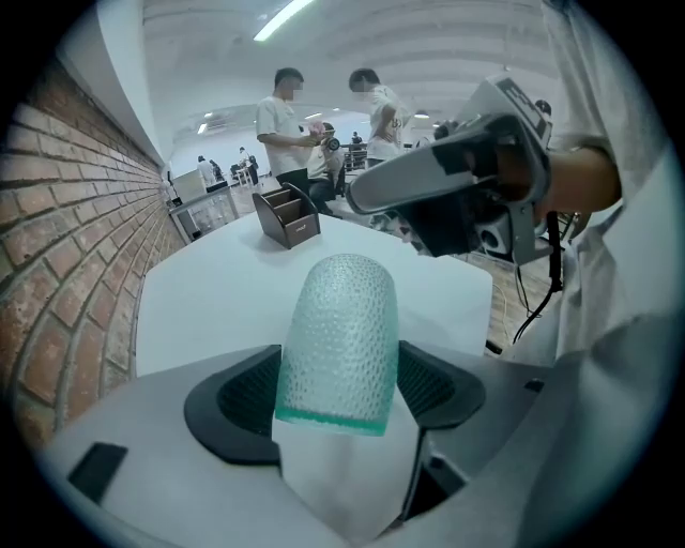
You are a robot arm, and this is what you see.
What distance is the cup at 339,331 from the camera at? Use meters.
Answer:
0.074 m.
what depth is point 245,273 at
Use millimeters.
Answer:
It's 310 mm away.
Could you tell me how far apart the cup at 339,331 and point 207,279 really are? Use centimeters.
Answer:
About 37.6 cm apart.
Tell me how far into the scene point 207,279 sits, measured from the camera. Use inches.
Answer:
Estimated at 11.9 in.
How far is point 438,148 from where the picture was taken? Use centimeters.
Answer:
Its depth is about 6.7 cm.
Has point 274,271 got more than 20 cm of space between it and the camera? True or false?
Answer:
True.
